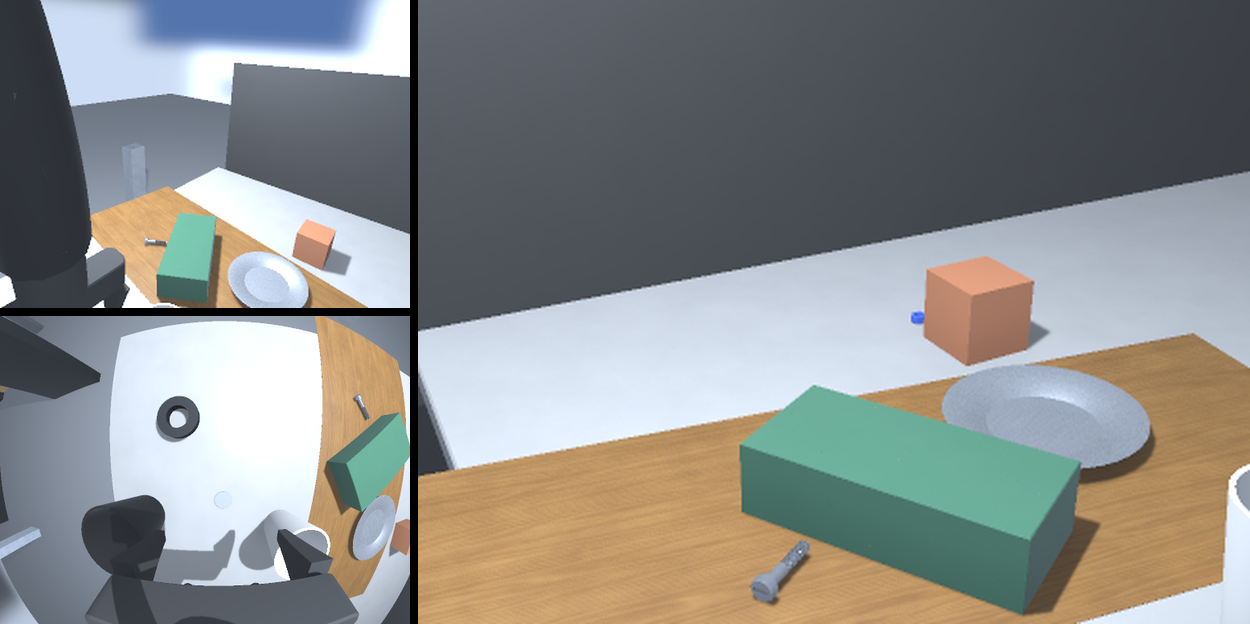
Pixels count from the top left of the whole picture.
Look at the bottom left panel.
Which is closer, the coin at (223,499) or the box at (370,461), to the gripper fingertips? Format: JSON
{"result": "coin"}
How far must I push the gripper forward so the fingertips line up with the cup at (295,527)? Use centimeters. No need to be exact. Format: JSON
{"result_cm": 3}
Which gripper-frame move puts the fingers right at the bolt at (362,406)? Use centimeters. No need to be exact. Format: JSON Use signs: + is right and up and forward.
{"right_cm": 26, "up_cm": 16, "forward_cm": 13}
After a 20 centimeters push forward along its pointing axis, is the end effector still shy of the plate at (374,528)? Format: JSON
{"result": false}
